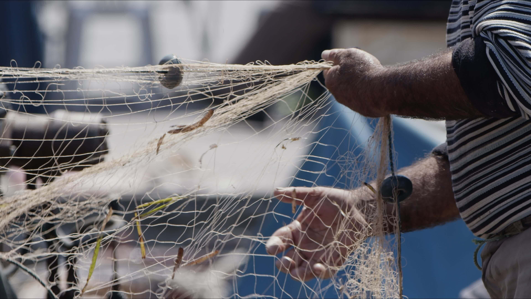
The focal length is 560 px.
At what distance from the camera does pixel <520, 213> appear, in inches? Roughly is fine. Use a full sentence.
The range from the camera to pixel <520, 213> is 39 inches.
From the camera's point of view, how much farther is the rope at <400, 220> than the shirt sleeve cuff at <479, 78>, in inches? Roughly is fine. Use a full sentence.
The rope at <400, 220> is more remote from the camera than the shirt sleeve cuff at <479, 78> by 10 inches.
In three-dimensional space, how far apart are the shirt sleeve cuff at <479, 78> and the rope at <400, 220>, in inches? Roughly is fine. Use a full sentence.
The direct distance between the shirt sleeve cuff at <479, 78> and the rope at <400, 220> works out to 14 inches.
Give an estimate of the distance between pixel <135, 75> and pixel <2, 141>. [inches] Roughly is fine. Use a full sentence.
As the crow flies, pixel <135, 75> to pixel <2, 141> is 11 inches.
